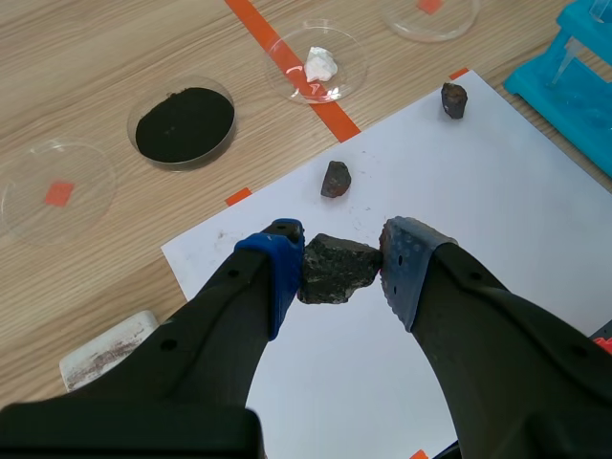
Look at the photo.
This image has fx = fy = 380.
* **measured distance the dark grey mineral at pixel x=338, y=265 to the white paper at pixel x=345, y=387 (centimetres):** 13
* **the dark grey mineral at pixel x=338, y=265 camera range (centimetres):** 14
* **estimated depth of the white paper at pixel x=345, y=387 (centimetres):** 24
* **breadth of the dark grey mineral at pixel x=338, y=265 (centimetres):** 3
